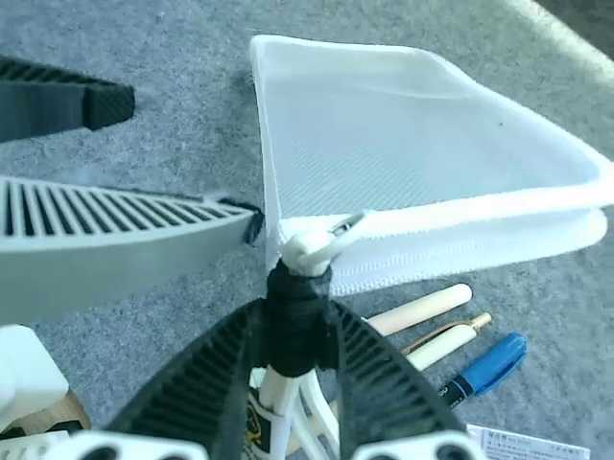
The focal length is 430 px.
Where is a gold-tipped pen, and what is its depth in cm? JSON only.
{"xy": [446, 339], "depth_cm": 23.1}
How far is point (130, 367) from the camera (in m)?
0.231
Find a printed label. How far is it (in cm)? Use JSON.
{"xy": [523, 446], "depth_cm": 20.9}
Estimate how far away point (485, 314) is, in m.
0.240
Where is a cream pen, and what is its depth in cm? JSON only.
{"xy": [422, 309], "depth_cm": 23.8}
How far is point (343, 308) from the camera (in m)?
0.121
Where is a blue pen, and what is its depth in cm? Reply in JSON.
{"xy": [489, 364], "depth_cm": 22.5}
